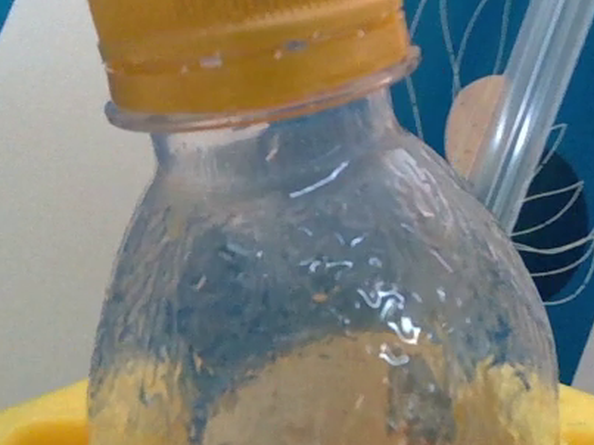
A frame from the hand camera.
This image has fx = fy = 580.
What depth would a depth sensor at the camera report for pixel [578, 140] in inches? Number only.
18.7
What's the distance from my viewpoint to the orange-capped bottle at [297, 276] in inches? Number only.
2.4
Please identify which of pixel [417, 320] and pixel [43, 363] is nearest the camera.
pixel [417, 320]
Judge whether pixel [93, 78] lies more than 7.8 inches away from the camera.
Yep
